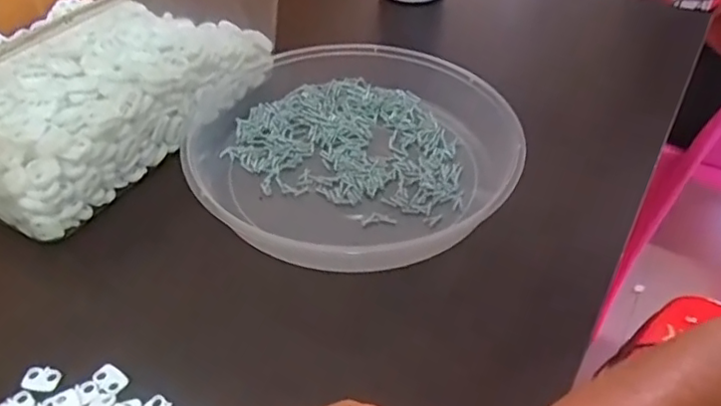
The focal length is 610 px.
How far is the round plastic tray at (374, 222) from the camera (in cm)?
45.9
